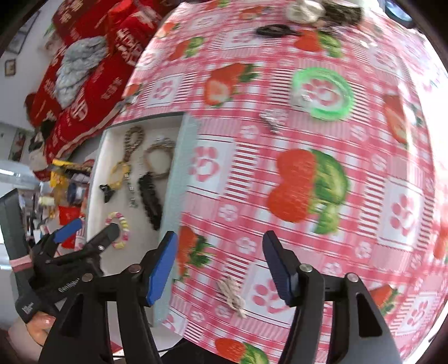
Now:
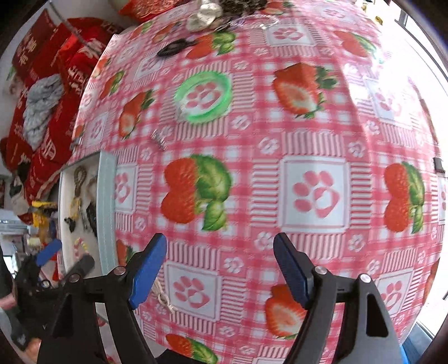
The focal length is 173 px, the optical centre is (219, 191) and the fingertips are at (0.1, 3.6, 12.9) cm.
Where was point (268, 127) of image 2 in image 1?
[379, 145]
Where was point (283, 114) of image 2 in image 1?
[390, 138]
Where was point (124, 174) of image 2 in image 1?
[211, 148]
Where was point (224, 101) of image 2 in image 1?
[348, 106]
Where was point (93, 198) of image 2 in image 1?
[153, 168]
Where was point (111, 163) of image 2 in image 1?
[194, 130]
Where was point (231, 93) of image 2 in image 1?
[351, 100]
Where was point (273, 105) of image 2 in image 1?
[382, 126]
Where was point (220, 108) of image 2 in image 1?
[344, 111]
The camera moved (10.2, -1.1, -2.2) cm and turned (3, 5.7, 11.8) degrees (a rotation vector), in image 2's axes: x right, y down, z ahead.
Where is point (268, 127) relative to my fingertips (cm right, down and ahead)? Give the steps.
In image 1: (379, 145)
Lens distortion: too large to triangulate
Estimated depth ≈ 16.7 cm
Right of the camera ≈ 5.1 cm
Down from the camera ≈ -6.7 cm
From the fingertips = (right, down, depth) - fingertips = (5.1, -6.7, 16.7) - (0.1, 3.6, 12.9) = (5.0, -10.3, 3.8) cm
Between the fingers? no
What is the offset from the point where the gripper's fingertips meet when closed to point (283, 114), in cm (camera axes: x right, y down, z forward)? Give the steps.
In image 1: (390, 138)
Lens distortion: too large to triangulate
Estimated depth ≈ 16.2 cm
Right of the camera ≈ 6.9 cm
Down from the camera ≈ -8.2 cm
From the fingertips = (right, down, depth) - fingertips = (6.9, -8.2, 16.2) - (0.1, 3.6, 12.9) = (6.8, -11.8, 3.3) cm
Between the fingers? no
